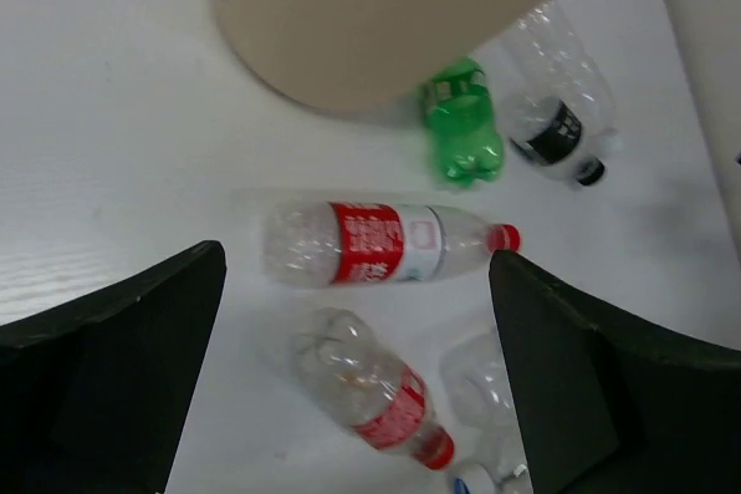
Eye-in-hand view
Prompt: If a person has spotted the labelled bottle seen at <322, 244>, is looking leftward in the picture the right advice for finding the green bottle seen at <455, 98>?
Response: no

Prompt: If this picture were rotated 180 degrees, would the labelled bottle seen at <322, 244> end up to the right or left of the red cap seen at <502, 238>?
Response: right

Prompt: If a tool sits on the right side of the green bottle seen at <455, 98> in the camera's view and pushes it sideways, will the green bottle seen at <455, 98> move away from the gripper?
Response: no

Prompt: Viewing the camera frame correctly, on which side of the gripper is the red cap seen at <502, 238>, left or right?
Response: right

